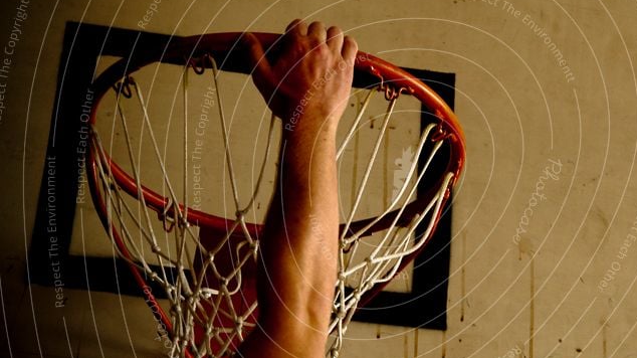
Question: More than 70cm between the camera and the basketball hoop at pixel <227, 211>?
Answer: yes

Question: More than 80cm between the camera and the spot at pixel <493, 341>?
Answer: yes

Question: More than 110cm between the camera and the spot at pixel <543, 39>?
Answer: yes

